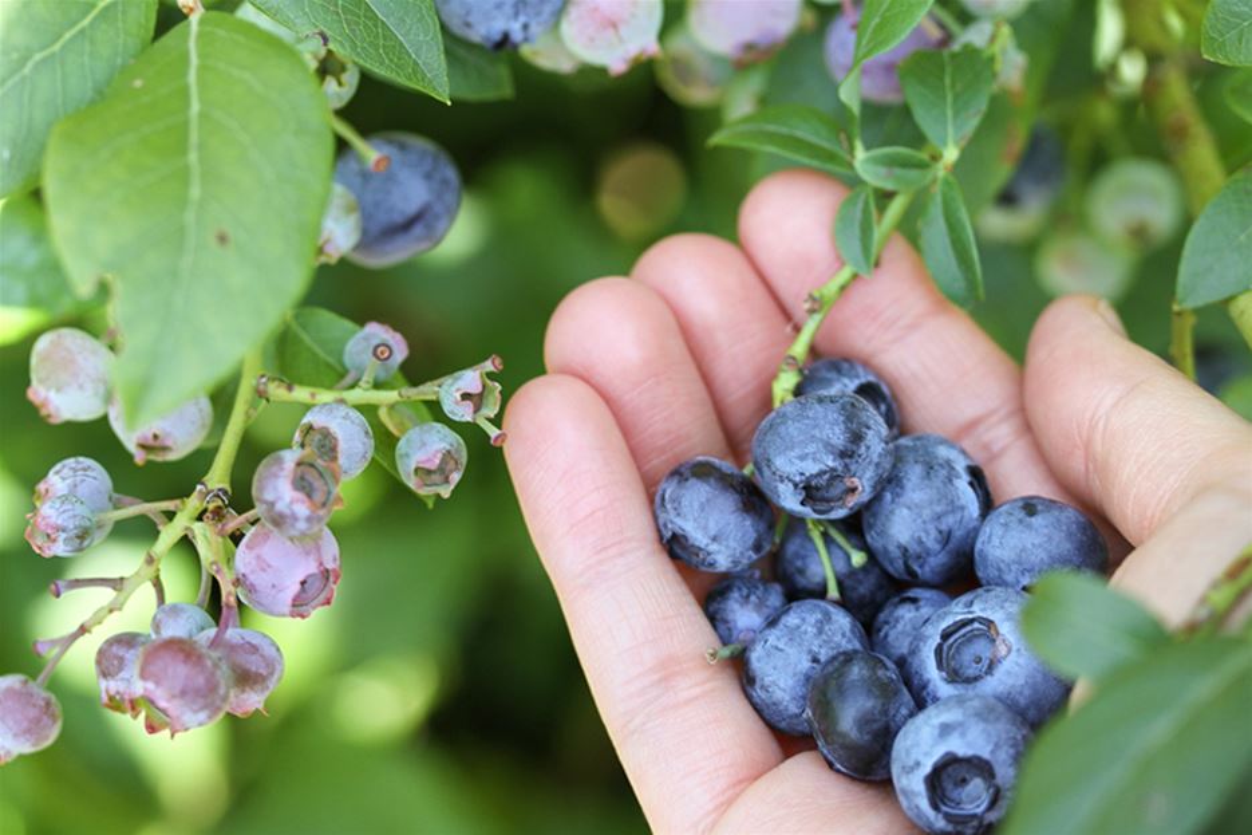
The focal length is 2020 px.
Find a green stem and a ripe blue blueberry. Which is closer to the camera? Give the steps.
Green stem: pixel (829, 299), depth ≈ 25.5 cm
Ripe blue blueberry: pixel (983, 656), depth ≈ 22.7 cm
Compare the depths: 22.7 < 25.5
Closer to the camera: ripe blue blueberry
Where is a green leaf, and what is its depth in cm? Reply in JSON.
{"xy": [193, 201], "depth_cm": 19.0}
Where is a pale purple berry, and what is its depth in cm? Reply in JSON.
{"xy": [881, 63], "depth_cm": 26.1}
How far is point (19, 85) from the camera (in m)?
0.206
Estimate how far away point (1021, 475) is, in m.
0.266
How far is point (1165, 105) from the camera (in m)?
0.277
